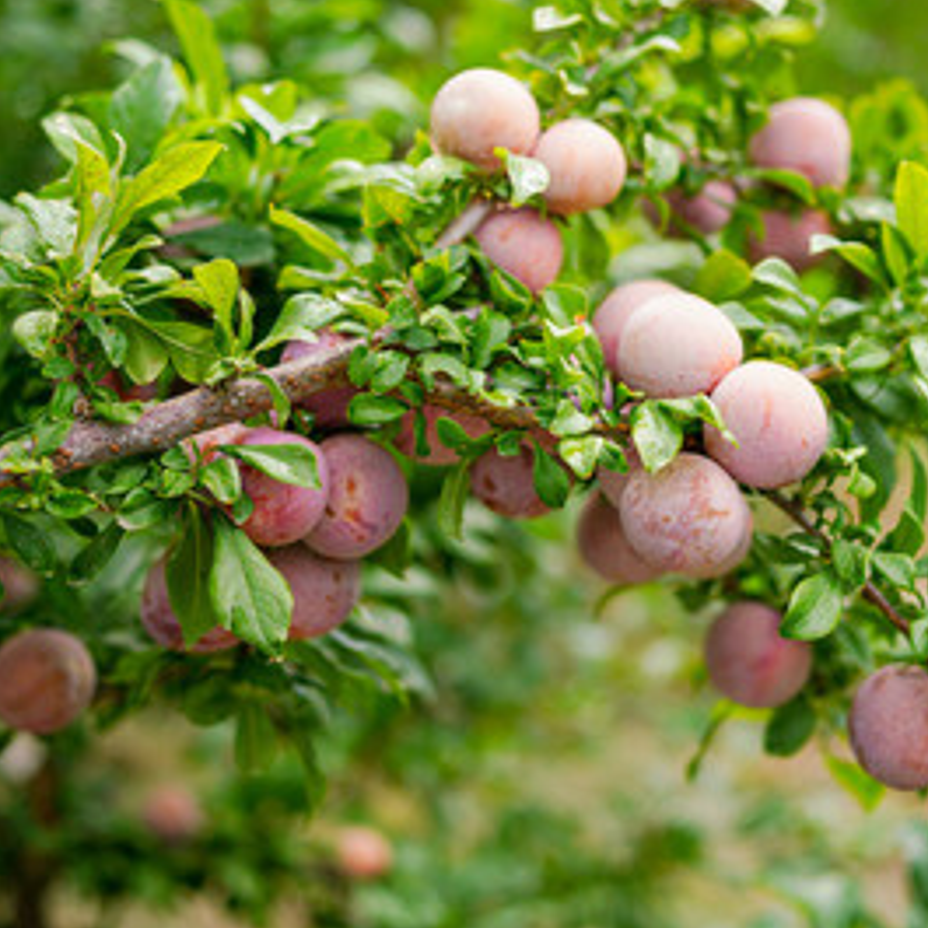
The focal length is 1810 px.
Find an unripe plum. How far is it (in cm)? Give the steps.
Pixel: (905, 726)
Endpoints: (887, 667), (922, 786)
Apparent size = sqrt((922 - 887)^2 + (786 - 667)^2) = 124 px
Physical size ≈ 3.5 cm
Depth = focal length * physical size / apparent size = 1810 * 3.5 / 124 = 51.1 cm
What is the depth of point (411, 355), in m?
0.47
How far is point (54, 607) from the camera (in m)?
0.57
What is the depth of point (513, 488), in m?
0.50
